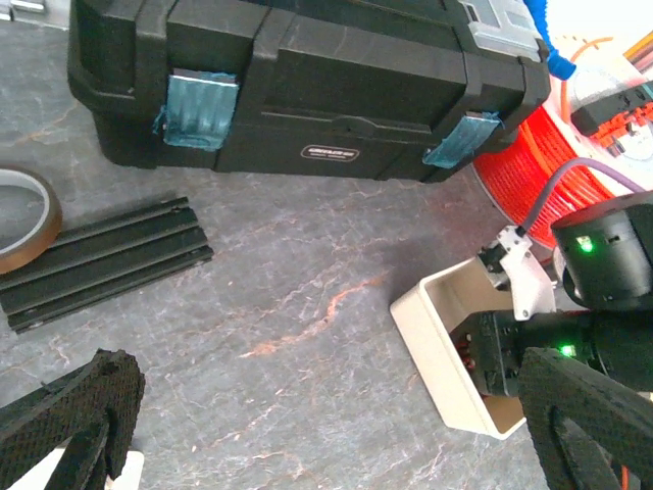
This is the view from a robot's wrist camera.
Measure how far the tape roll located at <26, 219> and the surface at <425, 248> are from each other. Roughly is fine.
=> 387 mm
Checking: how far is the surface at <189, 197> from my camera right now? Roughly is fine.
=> 379 mm
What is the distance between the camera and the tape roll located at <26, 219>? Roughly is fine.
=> 317 mm
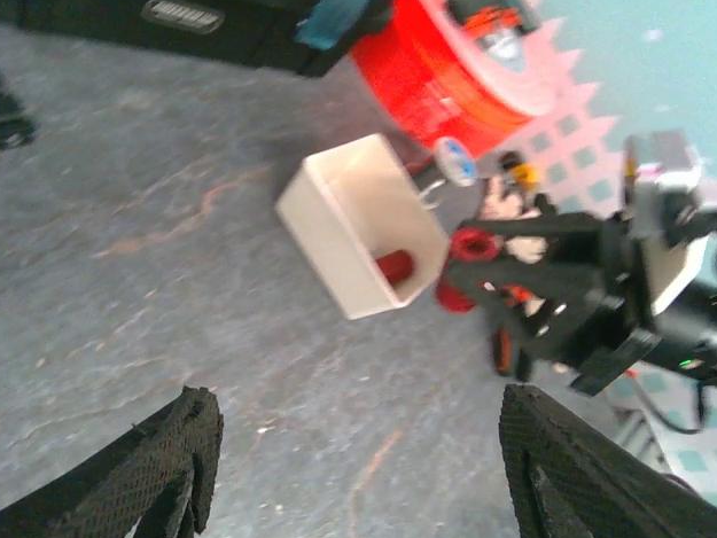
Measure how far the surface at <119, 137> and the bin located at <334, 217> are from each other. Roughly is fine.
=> 179 mm
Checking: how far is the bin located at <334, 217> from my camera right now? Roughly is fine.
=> 372 mm
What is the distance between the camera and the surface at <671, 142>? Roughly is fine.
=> 205 mm
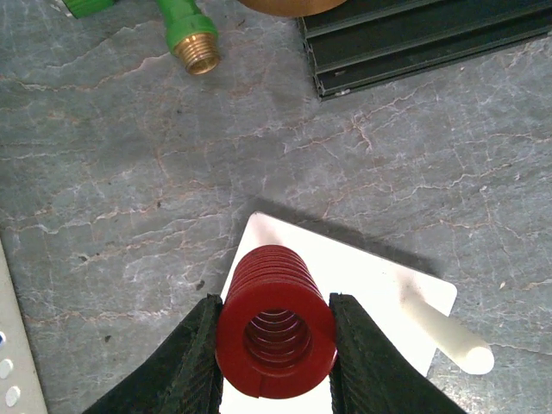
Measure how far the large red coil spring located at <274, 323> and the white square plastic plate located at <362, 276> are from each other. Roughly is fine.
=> 92 mm
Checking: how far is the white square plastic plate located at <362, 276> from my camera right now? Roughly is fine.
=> 183 mm
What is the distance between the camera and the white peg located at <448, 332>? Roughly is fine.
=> 139 mm
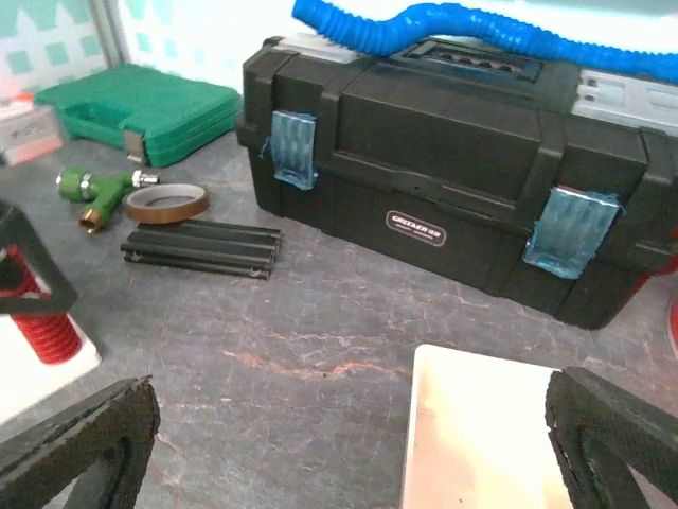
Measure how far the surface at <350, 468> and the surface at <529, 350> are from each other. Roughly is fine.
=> 189 mm
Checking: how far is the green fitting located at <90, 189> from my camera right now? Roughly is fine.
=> 473 mm
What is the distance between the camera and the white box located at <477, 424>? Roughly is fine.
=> 302 mm
